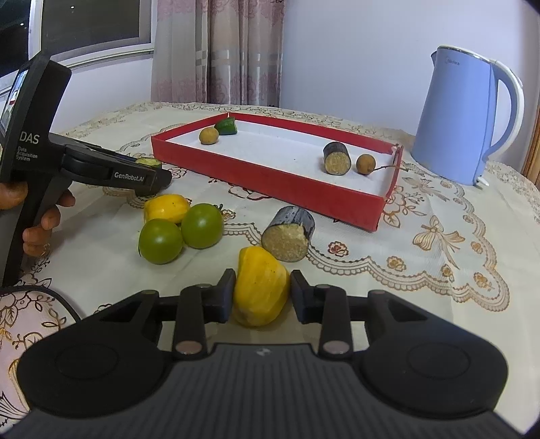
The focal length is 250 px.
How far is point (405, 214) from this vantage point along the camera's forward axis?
0.802 ft

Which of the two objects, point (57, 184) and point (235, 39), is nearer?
point (57, 184)

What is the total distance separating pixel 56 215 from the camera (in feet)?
0.529

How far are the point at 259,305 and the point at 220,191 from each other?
6.78 inches

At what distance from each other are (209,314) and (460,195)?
389mm

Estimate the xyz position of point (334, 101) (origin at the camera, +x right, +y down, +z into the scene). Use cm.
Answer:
(36.2, -55.8, 113.6)

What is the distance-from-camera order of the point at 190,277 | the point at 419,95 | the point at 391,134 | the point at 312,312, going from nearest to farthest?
the point at 312,312
the point at 190,277
the point at 391,134
the point at 419,95

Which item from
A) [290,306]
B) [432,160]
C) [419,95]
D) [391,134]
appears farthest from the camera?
[419,95]

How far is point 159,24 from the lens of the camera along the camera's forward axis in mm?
764

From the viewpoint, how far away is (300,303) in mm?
96

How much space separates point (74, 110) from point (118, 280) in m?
1.072

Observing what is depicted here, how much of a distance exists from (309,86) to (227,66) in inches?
19.10

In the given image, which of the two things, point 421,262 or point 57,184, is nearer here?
point 57,184

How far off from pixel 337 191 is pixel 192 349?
185mm

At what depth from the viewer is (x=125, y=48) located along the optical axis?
2.650ft

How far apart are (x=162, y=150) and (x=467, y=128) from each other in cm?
47.8

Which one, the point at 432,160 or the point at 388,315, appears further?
the point at 432,160

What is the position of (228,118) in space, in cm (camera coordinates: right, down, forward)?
(-5.8, -16.8, 42.2)

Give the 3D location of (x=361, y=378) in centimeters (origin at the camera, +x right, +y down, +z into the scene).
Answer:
(2.3, 3.7, 4.5)

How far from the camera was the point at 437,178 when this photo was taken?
33.9cm

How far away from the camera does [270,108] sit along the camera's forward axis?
0.634 m

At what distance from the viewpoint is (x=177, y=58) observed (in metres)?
0.840

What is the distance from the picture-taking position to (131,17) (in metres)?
0.762
